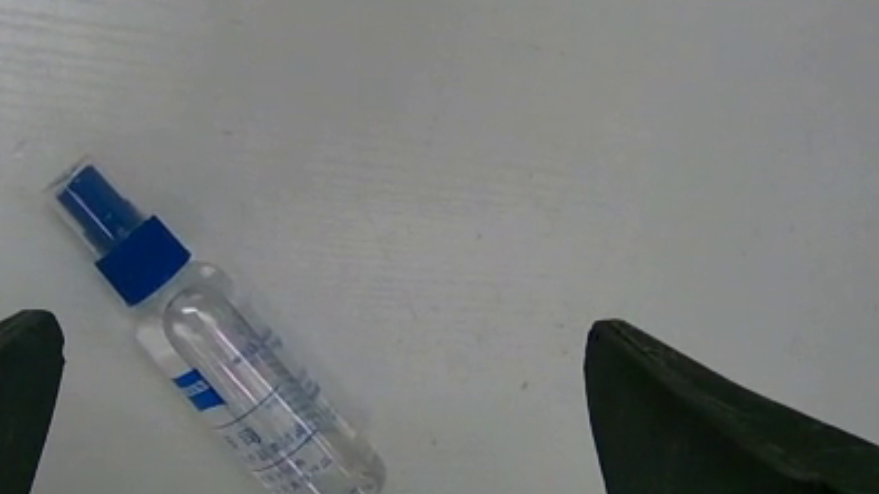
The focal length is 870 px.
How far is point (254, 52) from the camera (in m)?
0.271
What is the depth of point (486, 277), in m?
0.302
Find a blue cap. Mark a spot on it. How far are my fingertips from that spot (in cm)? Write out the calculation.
Where the fingertips would meet: pixel (317, 333), depth: about 14.9 cm
Blue cap: pixel (139, 248), depth: about 23.9 cm
Ahead = object depth - fingertip depth = 23.9 - 14.9 = 9.0 cm
Right of the fingertips: about -5.2 cm
Down from the fingertips: about -1.3 cm
Distance = sqrt(ahead^2 + right^2 + down^2) = sqrt(9.0^2 + (-5.2)^2 + (-1.3)^2) = 10.5 cm
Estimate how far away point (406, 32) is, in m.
0.290
